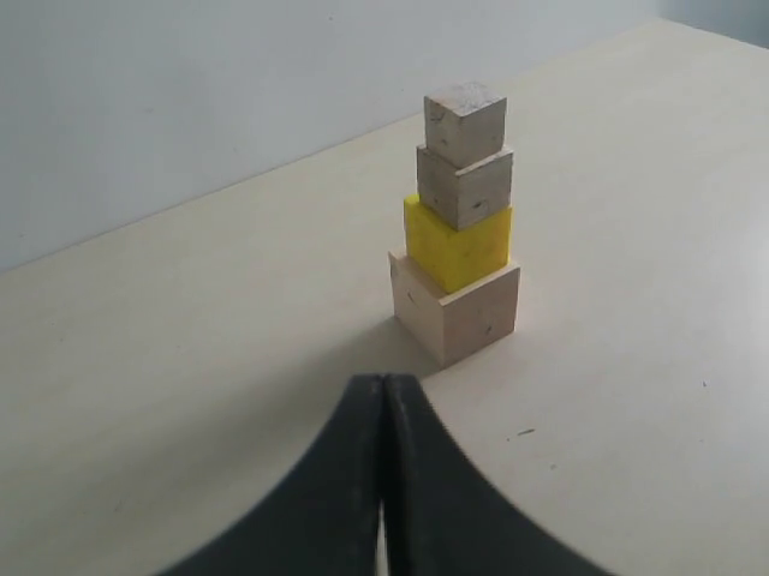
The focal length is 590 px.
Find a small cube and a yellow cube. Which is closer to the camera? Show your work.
Small cube: pixel (463, 113), depth ~ 37.2 cm
Yellow cube: pixel (458, 258), depth ~ 44.1 cm
Depths: 37.2 < 44.1
Closer to the camera: small cube
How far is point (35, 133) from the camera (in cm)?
59.7
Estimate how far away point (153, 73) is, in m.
0.624
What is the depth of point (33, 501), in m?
0.446
